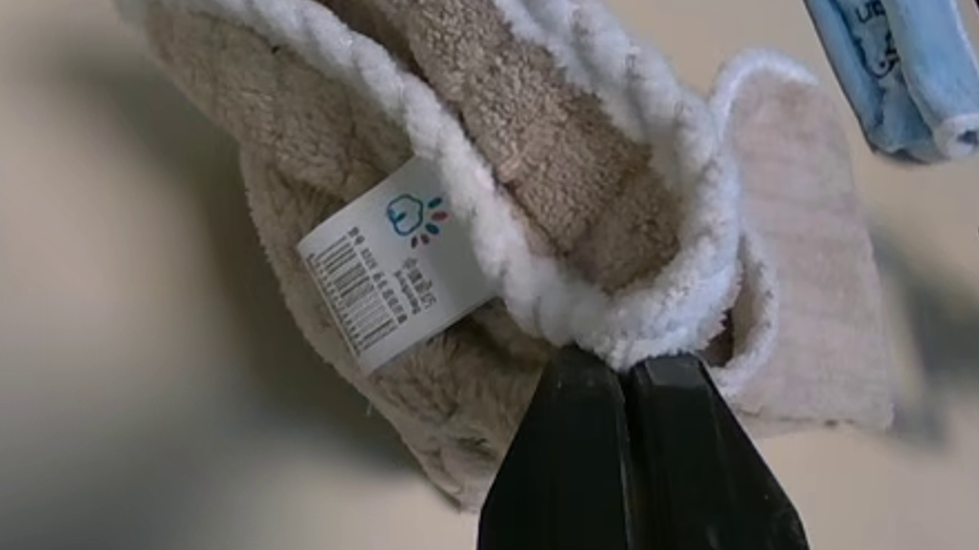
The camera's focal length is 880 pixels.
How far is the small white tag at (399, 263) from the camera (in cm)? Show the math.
Real size ≈ 2.4 cm
Edges: (361, 197), (438, 332)
Size in pixels = √((438 − 361)² + (332 − 197)²) = 155 px
Distance = focal length × real size / size in pixels = 880 × 2.4 / 155 = 13.6 cm
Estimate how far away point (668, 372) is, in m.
0.103
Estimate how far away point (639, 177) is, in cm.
12.0
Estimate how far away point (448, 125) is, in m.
0.123
